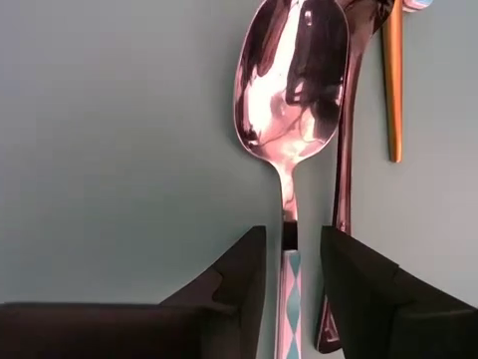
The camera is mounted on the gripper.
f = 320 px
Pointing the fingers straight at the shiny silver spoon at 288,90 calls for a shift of 0.3cm to the left and 4.9cm up.
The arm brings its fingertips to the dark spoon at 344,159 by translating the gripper 1.8cm to the right, 2.6cm up and 0.9cm forward.
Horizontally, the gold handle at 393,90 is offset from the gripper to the right.
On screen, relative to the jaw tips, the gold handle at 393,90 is higher.
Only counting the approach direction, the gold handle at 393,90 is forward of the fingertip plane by 2.5cm.
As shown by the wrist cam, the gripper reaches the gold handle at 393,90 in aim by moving up.
